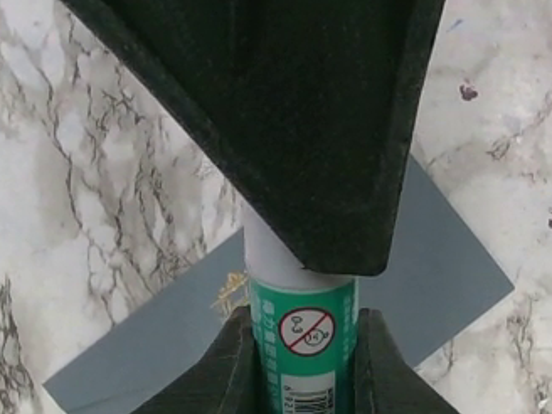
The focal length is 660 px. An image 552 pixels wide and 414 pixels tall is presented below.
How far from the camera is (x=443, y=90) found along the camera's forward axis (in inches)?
13.39

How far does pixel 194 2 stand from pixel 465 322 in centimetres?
28.0

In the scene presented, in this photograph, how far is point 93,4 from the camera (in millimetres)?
79

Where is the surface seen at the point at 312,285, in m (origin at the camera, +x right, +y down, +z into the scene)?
(0.006, 0.013, 0.107)

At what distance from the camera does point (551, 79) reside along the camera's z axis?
1.100ft

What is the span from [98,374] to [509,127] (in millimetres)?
248

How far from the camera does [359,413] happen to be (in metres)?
0.085

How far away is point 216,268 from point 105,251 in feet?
0.192

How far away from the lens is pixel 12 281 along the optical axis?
353mm

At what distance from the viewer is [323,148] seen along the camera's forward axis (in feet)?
0.301

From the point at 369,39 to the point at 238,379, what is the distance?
5.3cm

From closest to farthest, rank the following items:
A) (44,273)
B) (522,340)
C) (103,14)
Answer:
(103,14), (522,340), (44,273)

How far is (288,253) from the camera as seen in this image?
0.105 meters

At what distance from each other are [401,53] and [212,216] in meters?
0.267

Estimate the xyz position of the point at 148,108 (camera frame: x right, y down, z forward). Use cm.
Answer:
(-6.5, -5.1, 35.3)

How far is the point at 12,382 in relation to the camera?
34.9 centimetres

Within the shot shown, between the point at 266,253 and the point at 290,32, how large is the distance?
36mm

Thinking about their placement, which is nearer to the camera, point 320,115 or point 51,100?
point 320,115

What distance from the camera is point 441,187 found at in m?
0.336

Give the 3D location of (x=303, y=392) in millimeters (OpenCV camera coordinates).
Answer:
(5, 31, 109)

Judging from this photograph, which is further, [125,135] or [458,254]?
[125,135]

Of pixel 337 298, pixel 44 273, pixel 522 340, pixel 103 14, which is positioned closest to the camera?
pixel 103 14

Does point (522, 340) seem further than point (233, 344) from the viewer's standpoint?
Yes
